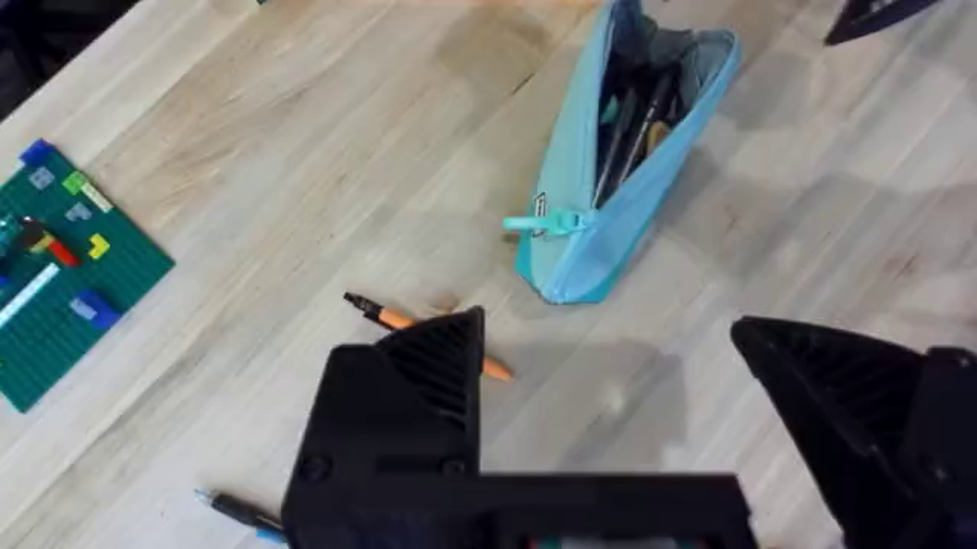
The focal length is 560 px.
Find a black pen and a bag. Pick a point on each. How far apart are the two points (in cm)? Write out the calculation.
Black pen: pixel (225, 504), depth: about 40.9 cm
Bag: pixel (577, 238), depth: about 36.1 cm
Gap across the image: about 31.6 cm
Depth gap = 40.9 - 36.1 = 4.8 cm
Distance = sqrt(gap across the image^2 + depth gap^2) = sqrt(31.6^2 + 4.8^2) = 32.0 cm
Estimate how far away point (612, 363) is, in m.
0.431
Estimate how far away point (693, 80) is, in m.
0.430
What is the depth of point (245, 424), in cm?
42.4
